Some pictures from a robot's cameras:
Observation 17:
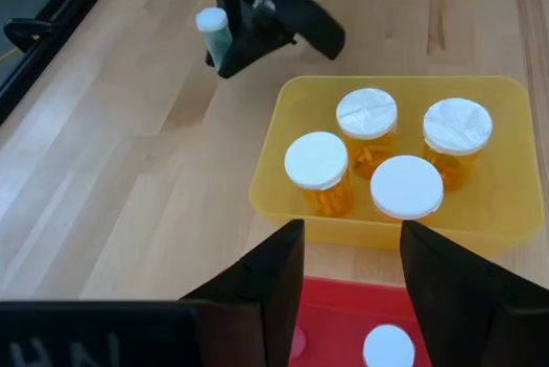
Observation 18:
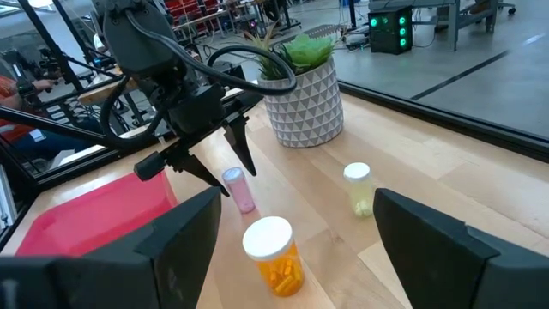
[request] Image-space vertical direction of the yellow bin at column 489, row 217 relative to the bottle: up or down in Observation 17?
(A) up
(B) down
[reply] (B) down
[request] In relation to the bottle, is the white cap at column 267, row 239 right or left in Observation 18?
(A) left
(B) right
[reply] (A) left
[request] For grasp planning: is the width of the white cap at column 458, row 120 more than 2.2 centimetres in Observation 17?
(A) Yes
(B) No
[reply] (A) Yes
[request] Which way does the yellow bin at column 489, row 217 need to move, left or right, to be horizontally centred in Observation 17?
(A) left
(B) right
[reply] (A) left
